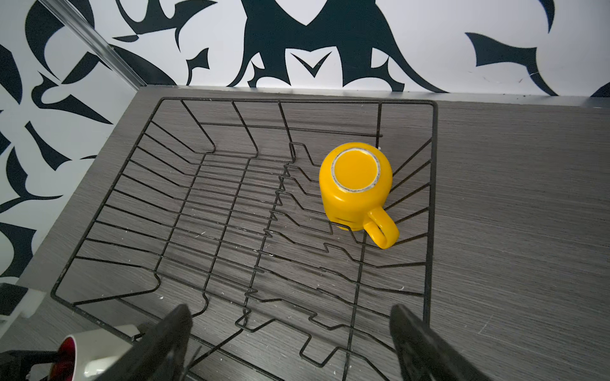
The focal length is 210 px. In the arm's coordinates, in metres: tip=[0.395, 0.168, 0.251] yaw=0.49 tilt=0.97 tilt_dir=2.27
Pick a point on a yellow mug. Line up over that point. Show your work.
Yellow mug: at (355, 184)
Where the gripper would land: (339, 309)
Gap right in the picture ≈ 0.040 m
Gap up in the picture ≈ 0.110 m
Picture right, in the arm's axes = (cos(yaw), sin(yaw)) = (cos(0.49), sin(0.49)) = (0.882, 0.471)
Picture up, in the arm's axes = (-sin(yaw), cos(yaw)) = (-0.471, 0.882)
Move = gap right × picture right + gap up × picture up = 0.040 × (0.882, 0.471) + 0.110 × (-0.471, 0.882) = (-0.017, 0.116) m
Target = tip + move = (0.395, 0.168) + (-0.017, 0.116) = (0.378, 0.284) m
Distance to move = √((-0.017)² + 0.116²) = 0.117 m
Lined up before the move (within 0.02 m)? 0.117 ≥ 0.02, so no
